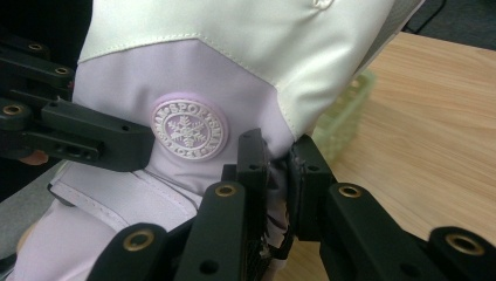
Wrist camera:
<question>I'm curious, is the rubbery round badge narrower than 50 millimeters?</question>
<answer>Yep</answer>
<question>In the picture, would the basket located at (335, 131) be moved right or left to get to the rubbery round badge?</question>
<answer>Left</answer>
<question>Judging by depth from the camera, is the basket located at (335, 131) closer or farther than the rubbery round badge?</question>
<answer>Farther</answer>
